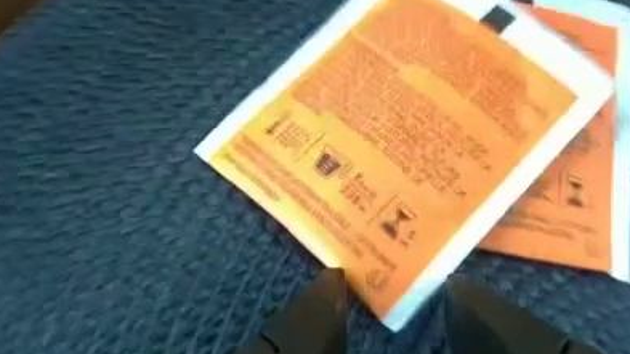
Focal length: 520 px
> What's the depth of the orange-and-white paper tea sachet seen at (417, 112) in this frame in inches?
Maybe 5 inches.
